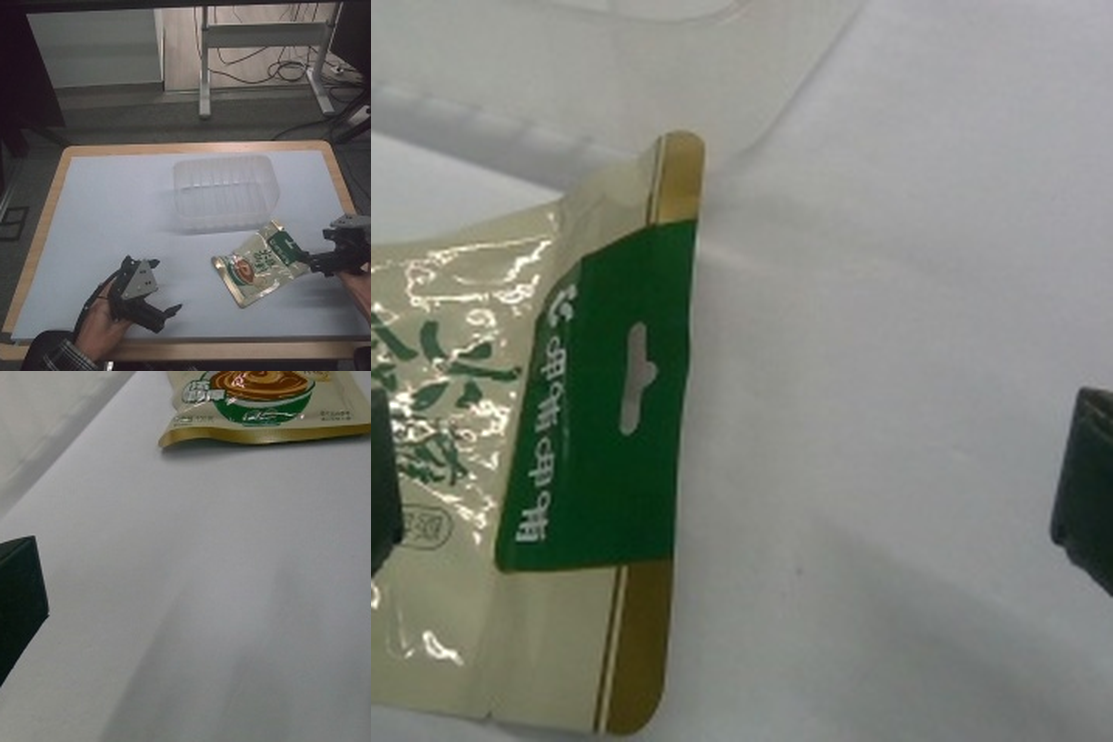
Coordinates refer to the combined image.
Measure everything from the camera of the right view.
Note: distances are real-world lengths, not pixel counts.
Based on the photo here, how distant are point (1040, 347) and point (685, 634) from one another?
0.338 ft

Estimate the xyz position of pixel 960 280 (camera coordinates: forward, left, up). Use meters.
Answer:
(0.175, -0.054, 0.023)

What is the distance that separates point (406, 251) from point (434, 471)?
67 millimetres

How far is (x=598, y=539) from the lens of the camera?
4.83 inches

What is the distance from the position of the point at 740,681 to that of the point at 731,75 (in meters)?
0.14

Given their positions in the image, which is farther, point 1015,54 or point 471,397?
point 1015,54

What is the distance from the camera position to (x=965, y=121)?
207 mm

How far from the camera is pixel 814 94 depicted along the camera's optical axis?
0.715 feet

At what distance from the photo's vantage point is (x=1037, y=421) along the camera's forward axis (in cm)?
15.3

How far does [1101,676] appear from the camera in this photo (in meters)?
0.13

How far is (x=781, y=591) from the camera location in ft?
0.45

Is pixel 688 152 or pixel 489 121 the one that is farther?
pixel 489 121

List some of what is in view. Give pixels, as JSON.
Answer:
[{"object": "packet", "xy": [400, 450]}]

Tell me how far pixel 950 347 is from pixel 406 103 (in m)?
0.21

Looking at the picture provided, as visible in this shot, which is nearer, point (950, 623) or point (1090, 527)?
point (1090, 527)

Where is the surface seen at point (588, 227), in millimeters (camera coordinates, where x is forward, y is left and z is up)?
(165, 38, 36)

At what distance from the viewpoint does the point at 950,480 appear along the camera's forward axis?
0.482ft

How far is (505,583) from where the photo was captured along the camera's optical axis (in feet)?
0.44
